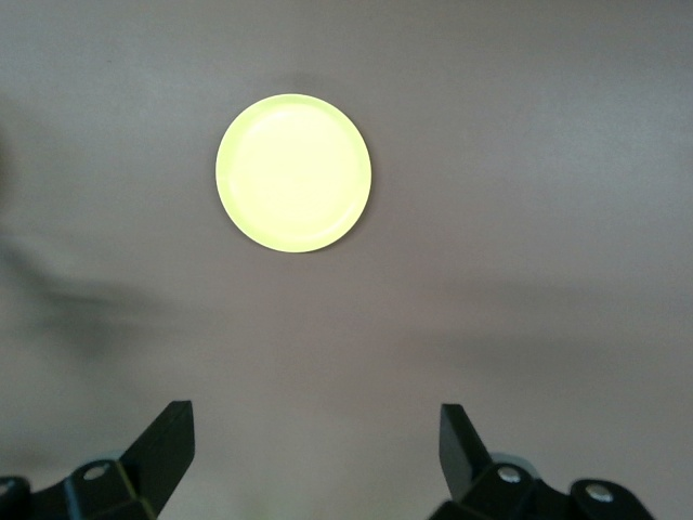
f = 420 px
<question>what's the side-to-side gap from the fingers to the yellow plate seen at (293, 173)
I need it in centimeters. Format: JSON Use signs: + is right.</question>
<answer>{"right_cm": -5.3}</answer>
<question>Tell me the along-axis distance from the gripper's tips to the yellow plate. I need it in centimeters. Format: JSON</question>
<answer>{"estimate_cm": 36.1}</answer>
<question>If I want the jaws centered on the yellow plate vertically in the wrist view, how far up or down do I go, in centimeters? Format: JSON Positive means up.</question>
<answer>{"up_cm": 12.5}</answer>
